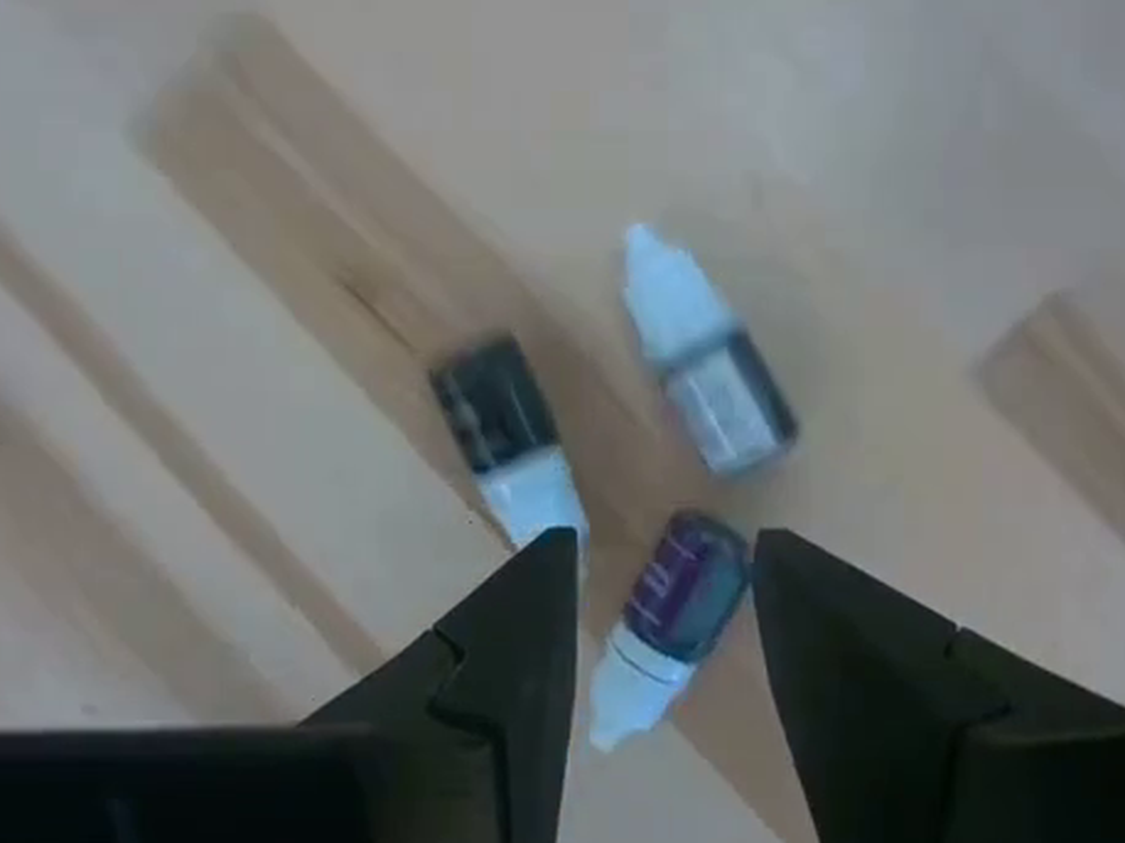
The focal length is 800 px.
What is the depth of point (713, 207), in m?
0.16
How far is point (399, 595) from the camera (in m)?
0.17
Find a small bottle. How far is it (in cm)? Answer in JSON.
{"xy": [696, 342], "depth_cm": 14.1}
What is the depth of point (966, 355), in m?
0.15
